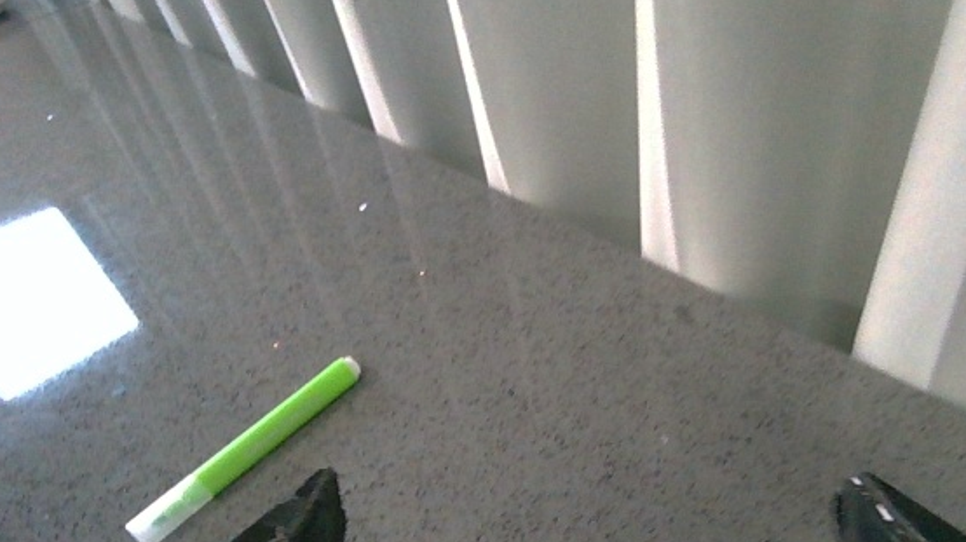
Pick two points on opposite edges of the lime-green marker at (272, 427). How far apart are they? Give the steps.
Actual size ≈ 13.2 cm
Opposite edges: (136, 538), (354, 361)
Size in the image = √((354 - 136)² + (538 - 361)²) = 281 px
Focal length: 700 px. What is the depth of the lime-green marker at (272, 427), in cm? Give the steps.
Depth = focal length × actual size / size in the image = 700 × 13.2 / 281 = 32.9 cm
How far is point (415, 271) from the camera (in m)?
0.446
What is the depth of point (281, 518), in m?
0.085
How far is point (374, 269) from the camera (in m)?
0.455
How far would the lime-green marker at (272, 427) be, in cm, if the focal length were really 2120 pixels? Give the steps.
Depth = focal length × actual size / size in the image = 2120 × 13.2 / 281 = 99.6 cm
